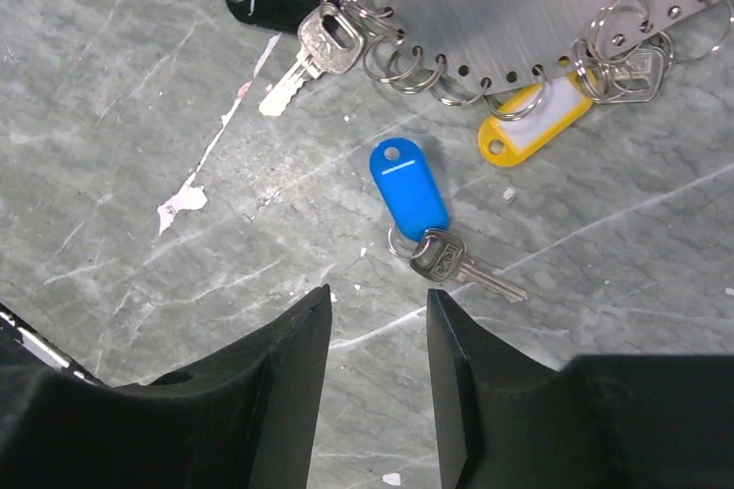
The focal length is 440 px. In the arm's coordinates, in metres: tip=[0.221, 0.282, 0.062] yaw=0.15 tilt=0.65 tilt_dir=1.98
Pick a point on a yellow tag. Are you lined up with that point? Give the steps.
Yellow tag: at (513, 140)
Where the gripper would land if it went straight down: (406, 257)
Offset right in the image ≈ 0.043 m
Offset up in the image ≈ 0.051 m
Image right, in the arm's axes = (cos(yaw), sin(yaw)) = (cos(0.15), sin(0.15)) = (0.989, 0.149)
Image up, in the arm's axes = (-sin(yaw), cos(yaw)) = (-0.149, 0.989)
Move = offset right × image right + offset up × image up = 0.043 × (0.989, 0.149) + 0.051 × (-0.149, 0.989) = (0.035, 0.057) m
New position = tip + move = (0.221, 0.282) + (0.035, 0.057) = (0.256, 0.339) m
Length of the move = √(0.035² + 0.057²) = 0.067 m
Lined up (within 0.02 m)? 0.067 ≥ 0.02, so no
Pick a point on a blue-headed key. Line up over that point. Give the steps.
Blue-headed key: at (399, 163)
Where the gripper would land if it went straight down: (406, 257)
Offset right in the image ≈ -0.001 m
Offset up in the image ≈ 0.042 m
Image right, in the arm's axes = (cos(yaw), sin(yaw)) = (cos(0.15), sin(0.15)) = (0.989, 0.149)
Image up, in the arm's axes = (-sin(yaw), cos(yaw)) = (-0.149, 0.989)
Move = offset right × image right + offset up × image up = -0.001 × (0.989, 0.149) + 0.042 × (-0.149, 0.989) = (-0.007, 0.041) m
New position = tip + move = (0.221, 0.282) + (-0.007, 0.041) = (0.214, 0.323) m
Length of the move = √((-0.007)² + 0.041²) = 0.042 m
Lined up before the move (within 0.02 m)? 0.042 ≥ 0.02, so no
